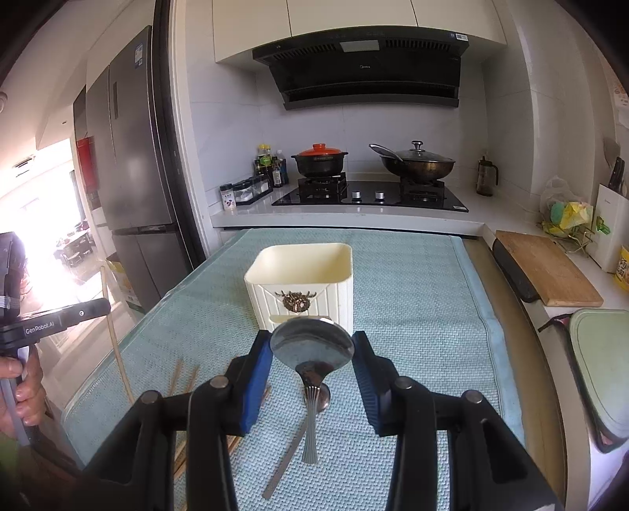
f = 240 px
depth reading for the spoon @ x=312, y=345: 0.104 metres
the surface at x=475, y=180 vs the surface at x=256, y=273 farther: the surface at x=475, y=180
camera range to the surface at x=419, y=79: 0.735 metres
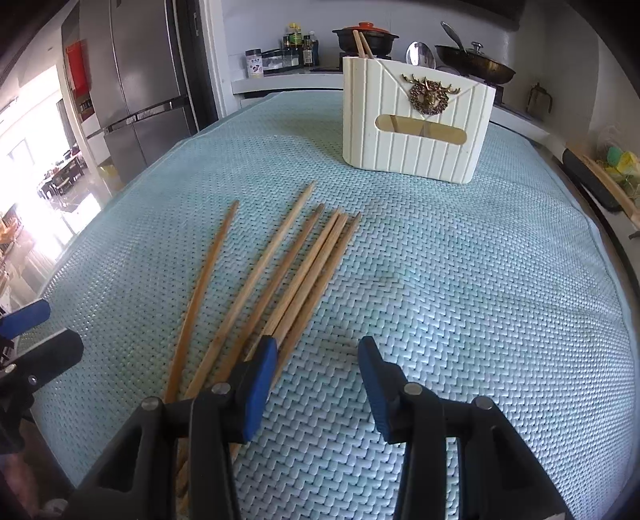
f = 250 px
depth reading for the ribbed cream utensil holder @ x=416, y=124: 0.192 metres
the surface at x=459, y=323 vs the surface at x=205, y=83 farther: the surface at x=205, y=83
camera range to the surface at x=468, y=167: 0.213 metres
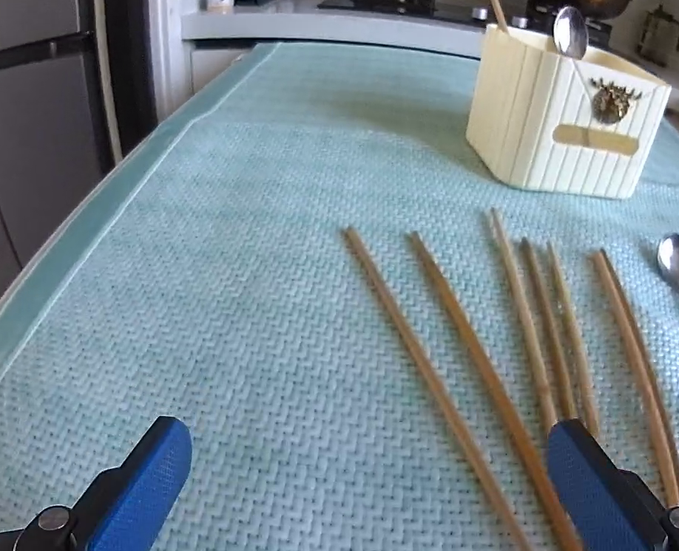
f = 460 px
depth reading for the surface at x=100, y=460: 0.165 metres
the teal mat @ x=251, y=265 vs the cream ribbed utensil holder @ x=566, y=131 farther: the cream ribbed utensil holder
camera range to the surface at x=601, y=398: 0.205 metres
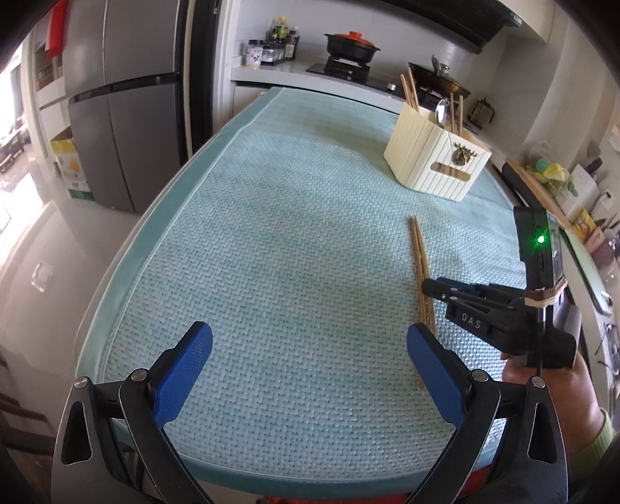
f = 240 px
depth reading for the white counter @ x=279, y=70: 0.632 metres
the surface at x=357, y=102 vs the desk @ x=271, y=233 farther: the surface at x=357, y=102
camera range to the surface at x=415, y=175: 0.350 metres
